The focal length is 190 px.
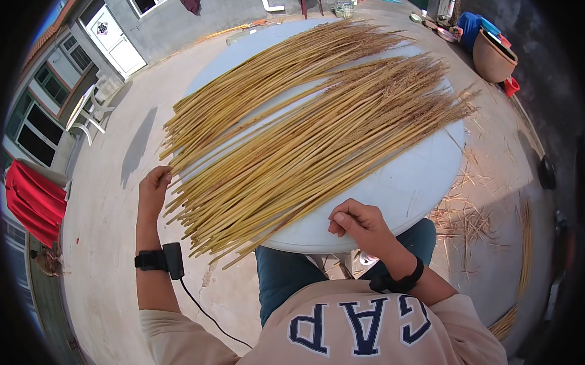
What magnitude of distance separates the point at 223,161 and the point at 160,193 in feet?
0.508

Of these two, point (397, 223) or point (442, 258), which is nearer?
point (397, 223)

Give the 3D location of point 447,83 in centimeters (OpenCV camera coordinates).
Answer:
(47.1, -29.7, 38.2)

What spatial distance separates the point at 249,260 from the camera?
3.269ft

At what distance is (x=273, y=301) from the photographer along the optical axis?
437 millimetres

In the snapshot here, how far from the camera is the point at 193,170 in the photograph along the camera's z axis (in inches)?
16.54

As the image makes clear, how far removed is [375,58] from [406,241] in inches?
21.76

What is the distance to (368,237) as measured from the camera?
0.854 ft

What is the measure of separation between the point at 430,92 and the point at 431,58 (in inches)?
7.83

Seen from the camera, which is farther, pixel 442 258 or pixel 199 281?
pixel 199 281

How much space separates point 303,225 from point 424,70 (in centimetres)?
53.9

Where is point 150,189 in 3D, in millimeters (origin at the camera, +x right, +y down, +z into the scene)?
(-265, 14, 289)

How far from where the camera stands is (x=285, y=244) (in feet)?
1.089

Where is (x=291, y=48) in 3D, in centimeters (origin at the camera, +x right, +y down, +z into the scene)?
(-0.4, -41.6, 49.3)

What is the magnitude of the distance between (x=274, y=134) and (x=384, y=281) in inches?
14.59

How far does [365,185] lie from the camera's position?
1.132ft

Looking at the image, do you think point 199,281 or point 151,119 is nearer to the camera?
point 199,281

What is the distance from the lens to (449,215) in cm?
88.2

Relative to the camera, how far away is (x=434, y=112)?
1.138 ft

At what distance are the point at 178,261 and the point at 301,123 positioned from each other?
368mm

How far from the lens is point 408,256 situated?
264mm

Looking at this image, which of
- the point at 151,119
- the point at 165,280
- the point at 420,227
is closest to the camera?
the point at 165,280

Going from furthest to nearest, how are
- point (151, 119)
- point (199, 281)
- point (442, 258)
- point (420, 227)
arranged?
point (151, 119) → point (199, 281) → point (442, 258) → point (420, 227)
